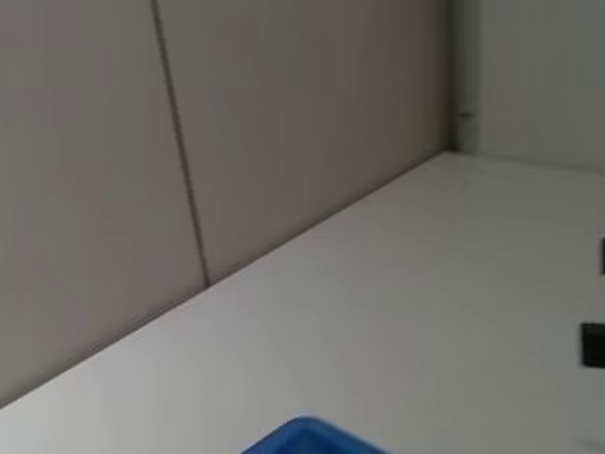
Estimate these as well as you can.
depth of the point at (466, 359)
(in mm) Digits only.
532
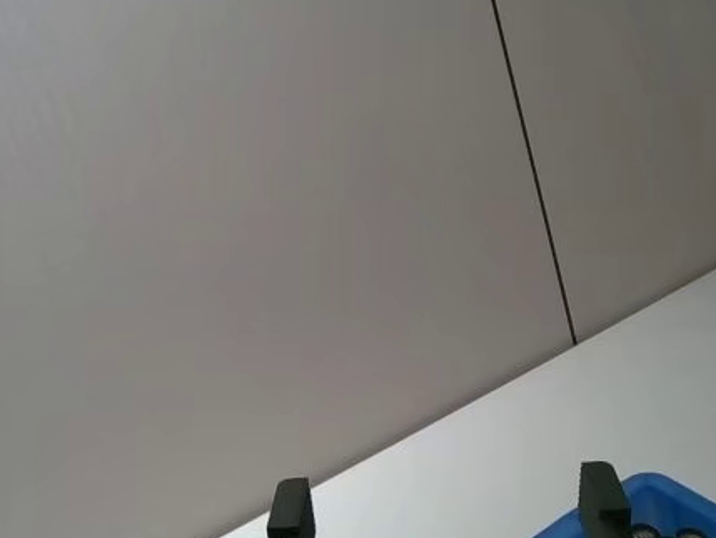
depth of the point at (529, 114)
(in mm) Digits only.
565
